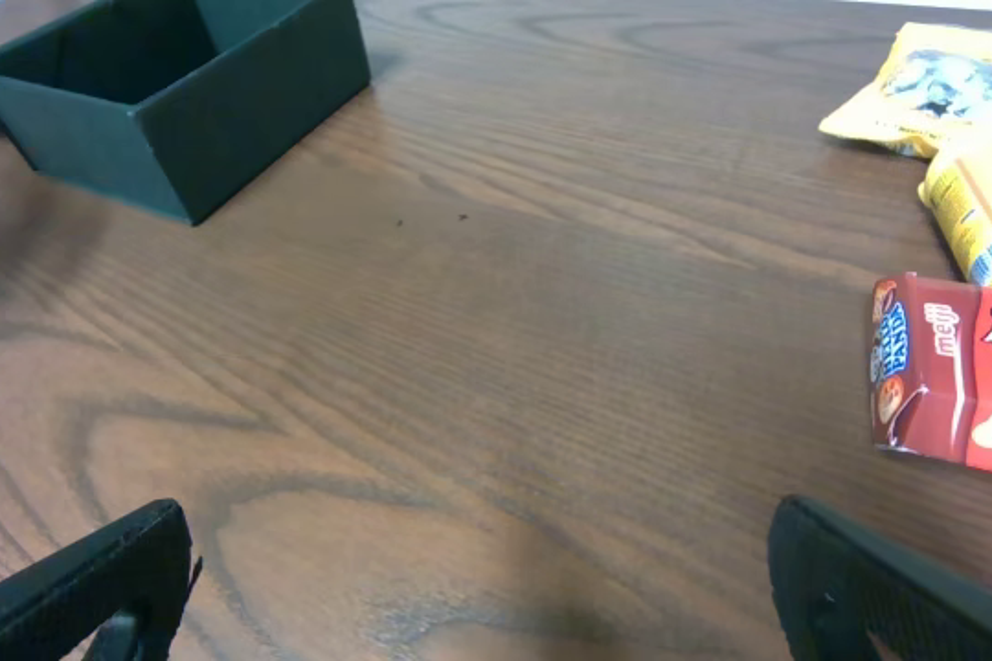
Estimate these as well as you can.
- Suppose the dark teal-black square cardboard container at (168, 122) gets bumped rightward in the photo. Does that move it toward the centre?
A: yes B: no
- A
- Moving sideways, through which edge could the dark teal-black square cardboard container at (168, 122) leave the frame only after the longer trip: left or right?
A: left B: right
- B
